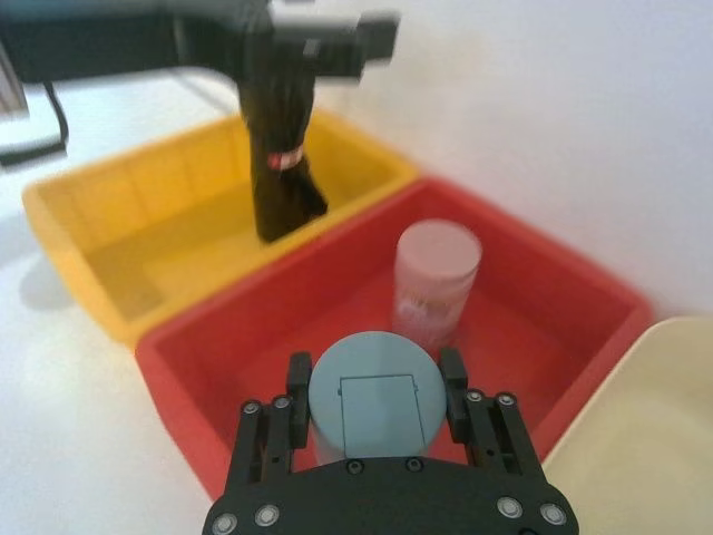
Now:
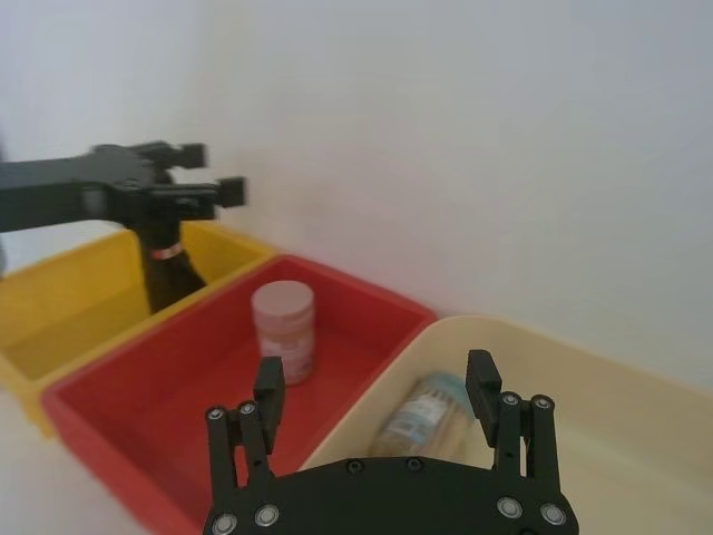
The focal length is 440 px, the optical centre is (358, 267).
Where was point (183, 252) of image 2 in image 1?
[303, 159]
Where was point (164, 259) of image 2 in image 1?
[281, 170]
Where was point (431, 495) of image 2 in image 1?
on the gripper
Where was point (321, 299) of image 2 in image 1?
hidden
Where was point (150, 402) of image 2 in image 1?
[256, 351]
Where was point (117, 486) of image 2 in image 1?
hidden
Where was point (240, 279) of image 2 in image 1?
[375, 208]
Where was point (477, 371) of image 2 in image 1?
on the gripper
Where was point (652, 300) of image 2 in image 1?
out of view
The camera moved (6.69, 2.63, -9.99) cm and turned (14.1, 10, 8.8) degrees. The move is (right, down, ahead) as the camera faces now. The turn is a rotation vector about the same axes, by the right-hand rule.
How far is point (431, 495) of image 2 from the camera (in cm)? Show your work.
In image 1: it moves with the camera, so can't triangulate
Estimated depth ≈ 10.5 cm
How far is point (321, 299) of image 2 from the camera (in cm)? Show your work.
In image 1: hidden, so can't triangulate
Estimated depth ≈ 43.4 cm
